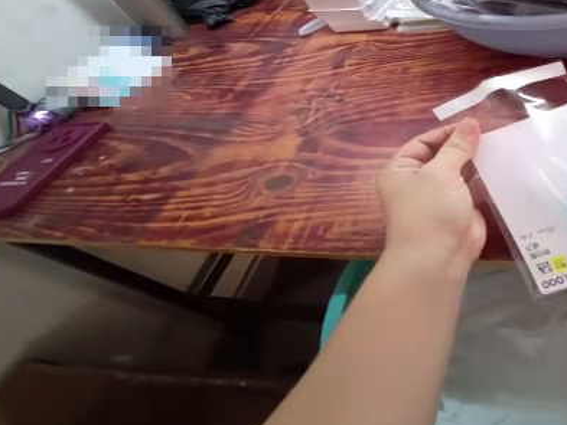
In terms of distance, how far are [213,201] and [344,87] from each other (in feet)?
0.689

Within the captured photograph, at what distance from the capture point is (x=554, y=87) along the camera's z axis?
0.821 feet

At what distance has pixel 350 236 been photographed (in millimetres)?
389

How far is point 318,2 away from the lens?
57.4 cm

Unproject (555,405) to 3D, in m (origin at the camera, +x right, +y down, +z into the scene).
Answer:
(0.205, 0.196, 0.371)

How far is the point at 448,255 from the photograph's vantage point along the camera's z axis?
26.8 centimetres

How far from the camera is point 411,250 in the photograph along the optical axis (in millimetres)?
270

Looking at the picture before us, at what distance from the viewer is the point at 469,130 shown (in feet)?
0.931

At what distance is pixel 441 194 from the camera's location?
0.261m

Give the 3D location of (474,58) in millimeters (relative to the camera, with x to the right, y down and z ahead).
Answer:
(203, -220, 451)

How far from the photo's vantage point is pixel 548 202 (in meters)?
0.255

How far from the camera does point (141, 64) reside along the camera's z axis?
789 millimetres

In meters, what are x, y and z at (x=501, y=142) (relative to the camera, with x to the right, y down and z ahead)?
(0.137, -0.052, 0.273)
